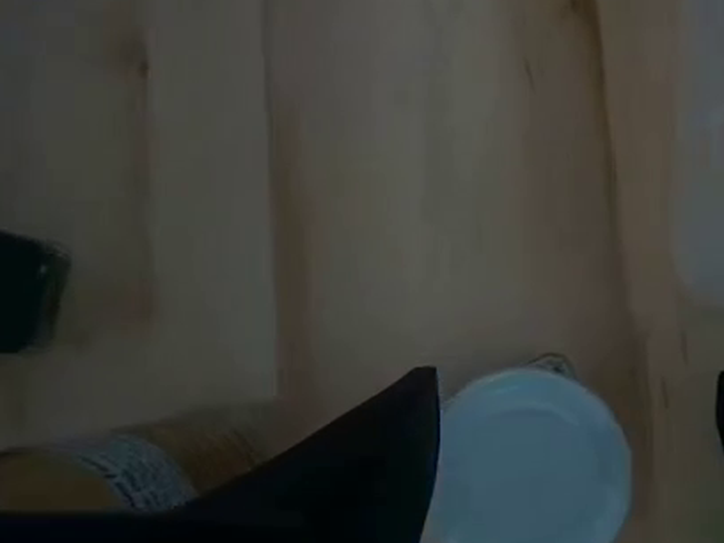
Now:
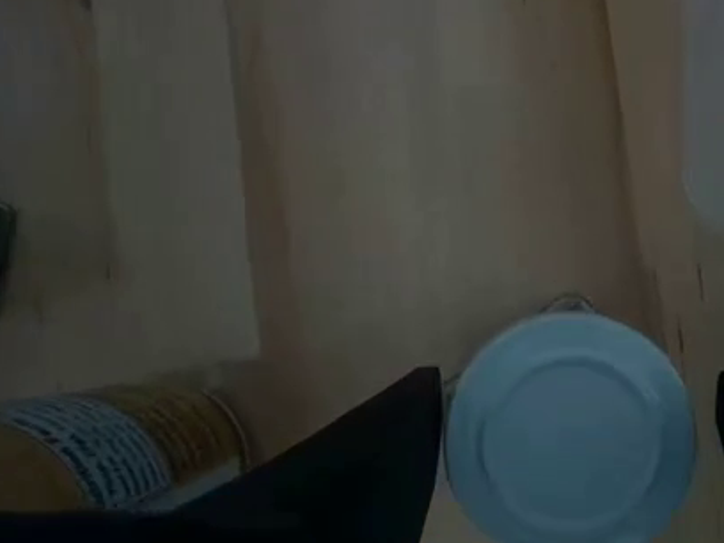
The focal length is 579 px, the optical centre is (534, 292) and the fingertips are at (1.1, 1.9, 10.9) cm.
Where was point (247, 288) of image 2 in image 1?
[270, 335]
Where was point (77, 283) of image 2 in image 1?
[117, 325]
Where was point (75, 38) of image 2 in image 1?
[131, 99]
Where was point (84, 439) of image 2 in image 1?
[133, 474]
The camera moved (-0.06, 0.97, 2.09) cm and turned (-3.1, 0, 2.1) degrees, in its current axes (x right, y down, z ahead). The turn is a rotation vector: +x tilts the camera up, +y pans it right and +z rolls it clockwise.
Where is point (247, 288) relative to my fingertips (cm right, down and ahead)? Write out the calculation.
Match in image 1: (270, 335)
Lens distortion: small
Corrected for the turn = (270, 335) rotated by (3.1, 0, -2.1) degrees = (272, 313)
Parallax in x = 272 - 247 = 25 px
Pixels from centre = 272 - 534 = -262 px
Depth = (focal length * move right - pixels from centre * move ahead) / parallax = (579 * (-0.06) - (-262) * 2.09) / 25 = (-34.74 - (-547.58)) / 25 = 512.84 / 25 = 20.5 cm
Right of the camera ≈ -10.3 cm
Down from the camera ≈ -0.2 cm
Offset = (right, down, depth) - fingertips = (-10.3, -0.2, 20.5) - (1.1, 1.9, 10.9) = (-11.4, -2.1, 9.6) cm
If I closed now, would that point be between the fingertips? no
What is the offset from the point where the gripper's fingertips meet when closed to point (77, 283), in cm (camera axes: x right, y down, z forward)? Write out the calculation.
Match in image 1: (117, 325)
Lens distortion: small
Corrected for the turn = (117, 325) rotated by (3.1, 0, -2.1) degrees = (119, 309)
Parallax in x = 119 - 77 = 42 px
Pixels from centre = 119 - 534 = -415 px
Depth = (focal length * move right - pixels from centre * move ahead) / parallax = (579 * (-0.06) - (-415) * 2.09) / 42 = (-34.74 - (-867.35)) / 42 = 832.61 / 42 = 19.8 cm
Right of the camera ≈ -15.9 cm
Down from the camera ≈ -0.3 cm
Offset = (right, down, depth) - fingertips = (-15.9, -0.3, 19.8) - (1.1, 1.9, 10.9) = (-17.0, -2.2, 8.9) cm
If I closed now, would that point be between the fingertips? no
